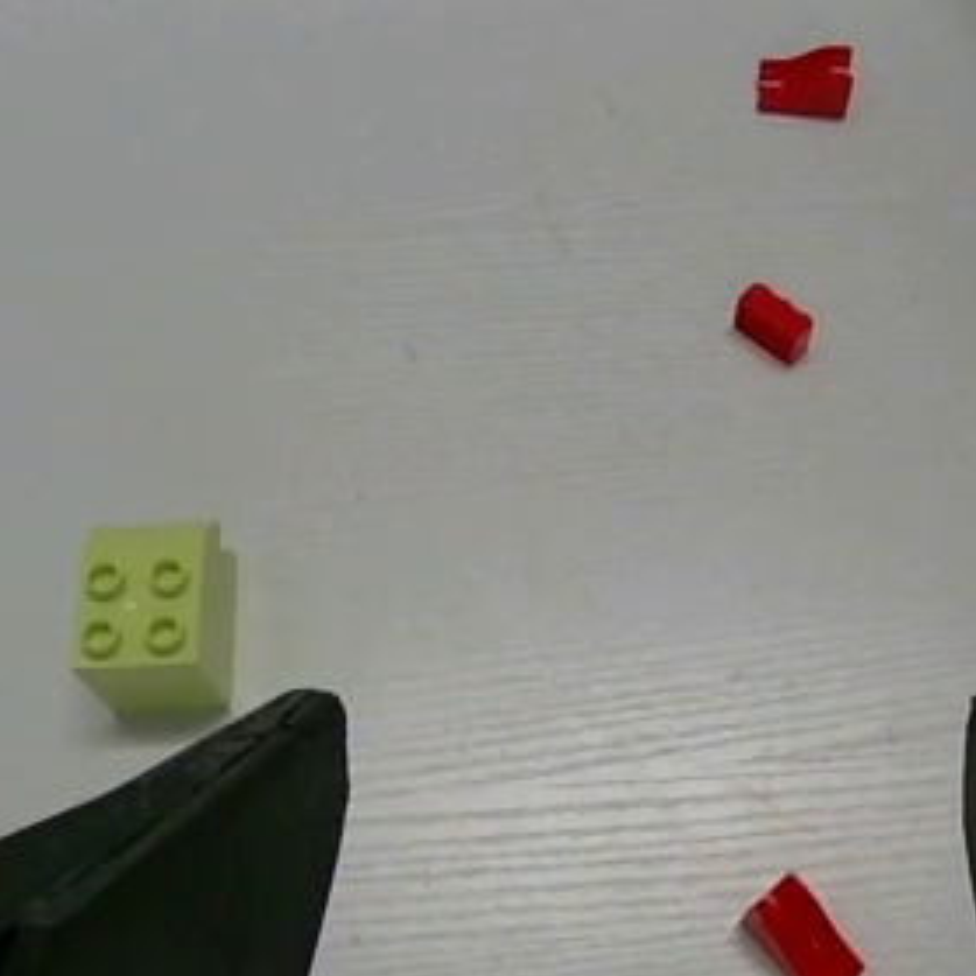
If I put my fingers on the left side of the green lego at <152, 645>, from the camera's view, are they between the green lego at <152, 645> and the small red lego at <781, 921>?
No
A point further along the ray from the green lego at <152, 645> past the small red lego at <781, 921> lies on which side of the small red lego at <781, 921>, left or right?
Right
